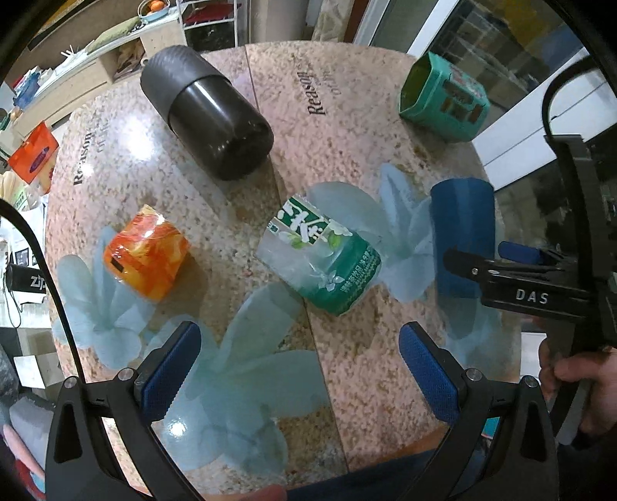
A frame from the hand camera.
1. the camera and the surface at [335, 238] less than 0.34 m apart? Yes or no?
yes
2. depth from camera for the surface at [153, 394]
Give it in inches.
2.4 in
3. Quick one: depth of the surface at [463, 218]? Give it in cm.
18.4 cm
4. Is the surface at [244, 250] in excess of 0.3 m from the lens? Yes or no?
no
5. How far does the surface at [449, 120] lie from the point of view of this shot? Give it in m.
0.206 m
